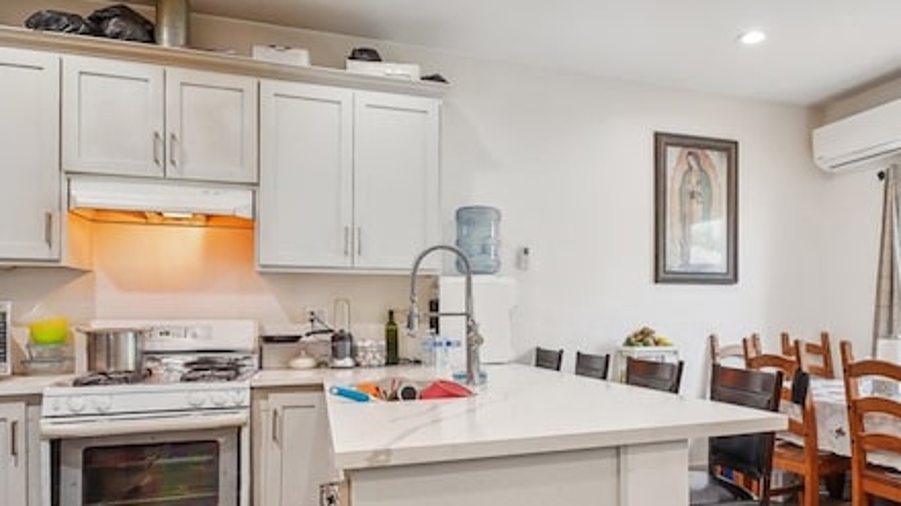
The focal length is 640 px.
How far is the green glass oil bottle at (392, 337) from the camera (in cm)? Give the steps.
Opposite edges: (391, 309), (391, 365)
Actual size ≈ 31.6 cm
Size in pixels = 365 − 309 = 56 px
Depth = focal length × actual size / size in pixels = 640 × 31.6 / 56 = 361.1 cm
